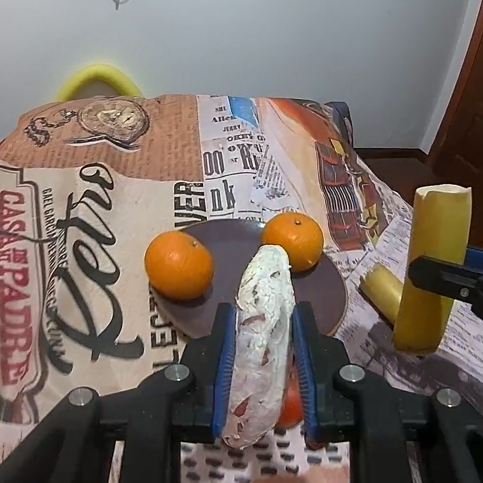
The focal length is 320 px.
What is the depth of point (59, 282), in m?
0.249
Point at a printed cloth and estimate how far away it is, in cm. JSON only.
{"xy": [32, 302], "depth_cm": 24.3}
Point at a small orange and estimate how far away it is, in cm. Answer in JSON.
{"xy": [177, 262], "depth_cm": 25.6}
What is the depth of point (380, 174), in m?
1.861
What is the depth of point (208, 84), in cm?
125.8
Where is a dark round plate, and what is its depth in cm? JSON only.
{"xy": [232, 240], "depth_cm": 36.1}
